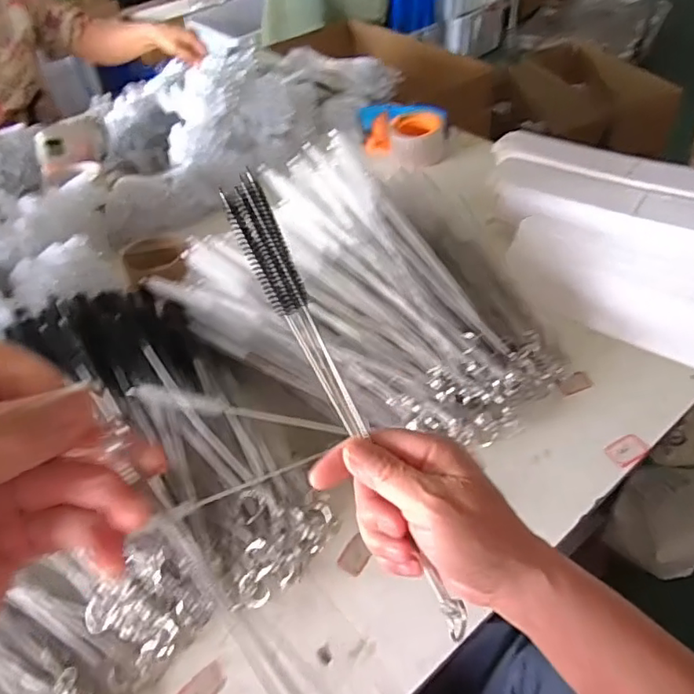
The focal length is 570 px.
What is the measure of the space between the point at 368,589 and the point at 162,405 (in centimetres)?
24.3

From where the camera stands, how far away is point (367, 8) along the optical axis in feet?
5.083

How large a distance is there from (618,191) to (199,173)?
576mm

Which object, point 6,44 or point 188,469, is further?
point 6,44

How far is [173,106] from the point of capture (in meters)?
0.828

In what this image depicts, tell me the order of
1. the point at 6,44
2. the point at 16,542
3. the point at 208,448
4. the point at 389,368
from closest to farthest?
the point at 16,542, the point at 208,448, the point at 389,368, the point at 6,44

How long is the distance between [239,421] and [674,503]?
0.822 m

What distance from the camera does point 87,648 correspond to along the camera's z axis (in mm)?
436

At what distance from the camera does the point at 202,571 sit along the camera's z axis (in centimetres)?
44.8

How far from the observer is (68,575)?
1.471 feet

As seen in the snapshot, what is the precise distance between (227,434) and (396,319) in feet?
0.657

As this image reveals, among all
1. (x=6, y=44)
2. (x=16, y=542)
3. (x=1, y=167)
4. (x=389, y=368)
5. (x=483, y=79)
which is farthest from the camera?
(x=483, y=79)

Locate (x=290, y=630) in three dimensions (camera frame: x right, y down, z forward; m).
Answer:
(-0.045, 0.225, 0.450)

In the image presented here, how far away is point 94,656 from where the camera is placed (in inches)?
17.06

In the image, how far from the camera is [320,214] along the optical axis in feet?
1.993

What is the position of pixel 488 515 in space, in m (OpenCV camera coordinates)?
(0.079, 0.094, 0.316)

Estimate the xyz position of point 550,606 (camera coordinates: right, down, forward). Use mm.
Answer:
(110, 139, 305)

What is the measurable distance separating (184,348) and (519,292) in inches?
15.62

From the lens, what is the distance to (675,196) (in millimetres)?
656

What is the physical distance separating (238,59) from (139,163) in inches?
8.98

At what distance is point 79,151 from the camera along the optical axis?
31.90 inches

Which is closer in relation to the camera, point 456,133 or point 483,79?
point 456,133

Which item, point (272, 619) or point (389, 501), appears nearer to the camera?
point (389, 501)
